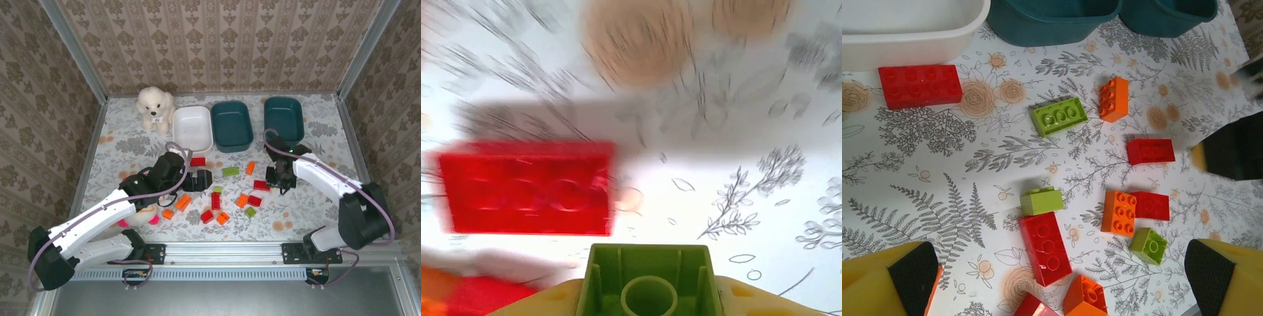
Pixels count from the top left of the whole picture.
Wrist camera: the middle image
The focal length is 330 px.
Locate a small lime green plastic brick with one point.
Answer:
(650, 301)

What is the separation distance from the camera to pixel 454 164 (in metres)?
0.117

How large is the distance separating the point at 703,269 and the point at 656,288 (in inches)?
0.53

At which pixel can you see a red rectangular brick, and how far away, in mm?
[529, 189], 118 mm

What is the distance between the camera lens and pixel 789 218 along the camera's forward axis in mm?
136

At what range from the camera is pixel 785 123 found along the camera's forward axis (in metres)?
0.124

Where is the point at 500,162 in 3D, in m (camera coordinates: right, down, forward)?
(-0.046, 0.002, 0.116)

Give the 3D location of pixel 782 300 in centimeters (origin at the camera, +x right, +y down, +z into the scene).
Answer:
(3.5, 3.3, 7.3)

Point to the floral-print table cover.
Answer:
[808, 180]

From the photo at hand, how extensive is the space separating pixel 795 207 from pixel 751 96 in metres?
0.052

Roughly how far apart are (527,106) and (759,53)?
9.0cm

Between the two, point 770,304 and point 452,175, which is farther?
point 452,175

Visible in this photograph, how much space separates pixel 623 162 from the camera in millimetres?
135

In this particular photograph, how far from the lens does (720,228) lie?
0.140 meters

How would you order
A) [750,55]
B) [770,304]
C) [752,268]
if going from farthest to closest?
[752,268] > [750,55] > [770,304]

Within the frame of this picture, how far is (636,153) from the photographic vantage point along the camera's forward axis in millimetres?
133

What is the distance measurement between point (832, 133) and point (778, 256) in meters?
0.058

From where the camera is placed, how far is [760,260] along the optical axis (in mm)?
144

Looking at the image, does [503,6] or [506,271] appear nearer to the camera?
[503,6]

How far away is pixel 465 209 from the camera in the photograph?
0.122 m
